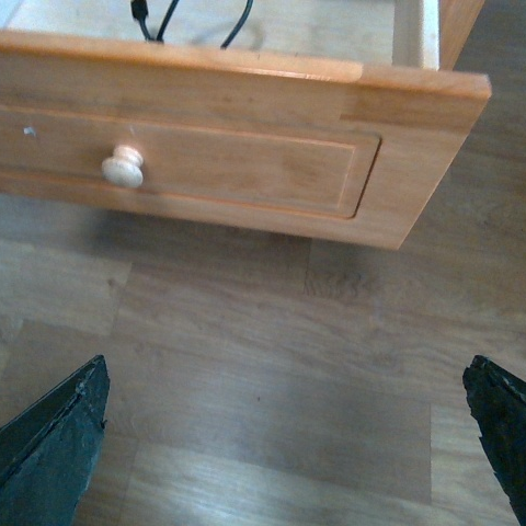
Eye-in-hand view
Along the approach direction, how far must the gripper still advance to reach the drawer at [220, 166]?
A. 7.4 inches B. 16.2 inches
A. 7.4 inches
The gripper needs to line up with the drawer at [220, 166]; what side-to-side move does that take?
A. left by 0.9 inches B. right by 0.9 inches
A. left by 0.9 inches
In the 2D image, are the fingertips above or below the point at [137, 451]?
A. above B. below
A. above
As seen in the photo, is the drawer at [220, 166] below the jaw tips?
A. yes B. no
B. no
